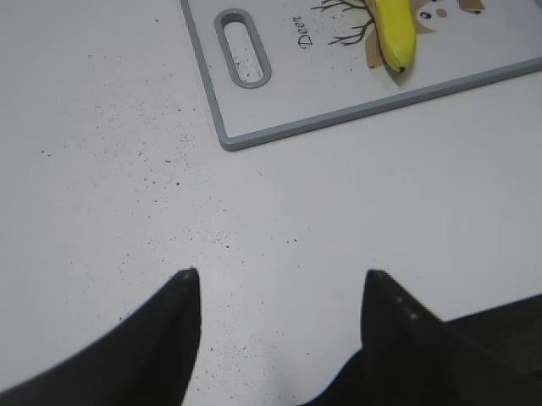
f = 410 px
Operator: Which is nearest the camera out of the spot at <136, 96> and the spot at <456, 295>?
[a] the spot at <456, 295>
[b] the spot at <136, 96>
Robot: a
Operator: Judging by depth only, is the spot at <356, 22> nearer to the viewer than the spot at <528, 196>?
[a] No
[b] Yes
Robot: a
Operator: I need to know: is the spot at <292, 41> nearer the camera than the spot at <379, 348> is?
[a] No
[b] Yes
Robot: a
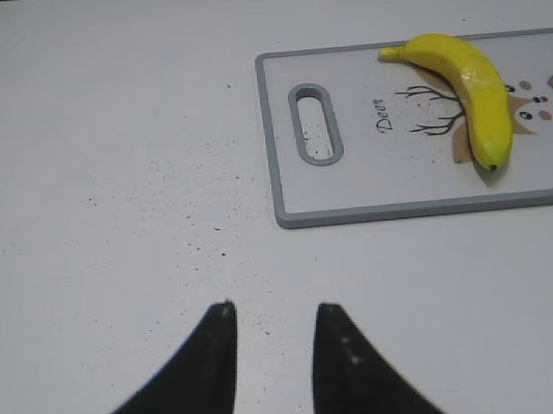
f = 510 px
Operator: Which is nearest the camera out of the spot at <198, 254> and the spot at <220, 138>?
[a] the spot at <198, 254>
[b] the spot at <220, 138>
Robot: a
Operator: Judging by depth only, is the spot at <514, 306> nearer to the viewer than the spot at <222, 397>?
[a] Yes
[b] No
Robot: b
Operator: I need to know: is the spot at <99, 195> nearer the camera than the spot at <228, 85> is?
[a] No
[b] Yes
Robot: b
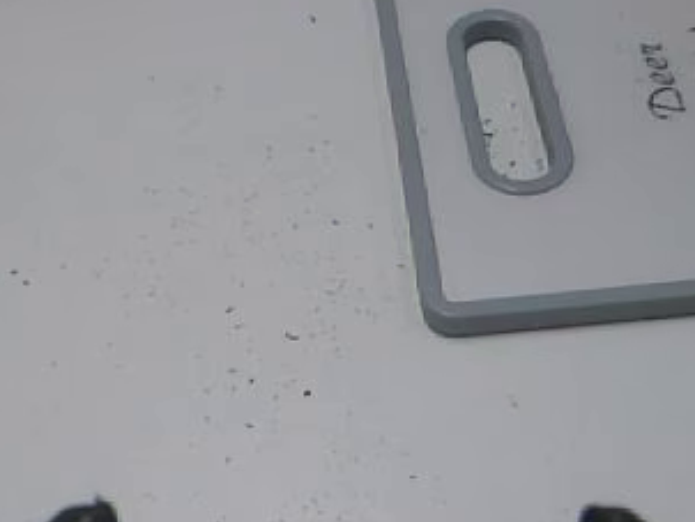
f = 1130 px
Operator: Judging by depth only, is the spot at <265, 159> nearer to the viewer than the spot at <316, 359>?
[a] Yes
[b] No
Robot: b
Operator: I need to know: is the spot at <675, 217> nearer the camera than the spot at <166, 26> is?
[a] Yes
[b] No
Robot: a
